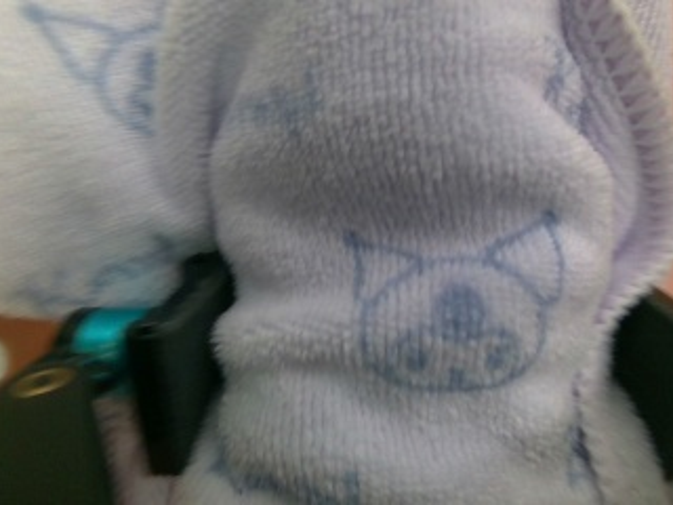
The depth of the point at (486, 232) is 6.7 centimeters.
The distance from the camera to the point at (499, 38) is 6.5 centimeters.
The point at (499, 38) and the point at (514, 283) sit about 3.6 centimeters from each other.
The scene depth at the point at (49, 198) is 8.1 centimeters.
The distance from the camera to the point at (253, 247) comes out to 7.4 centimeters.
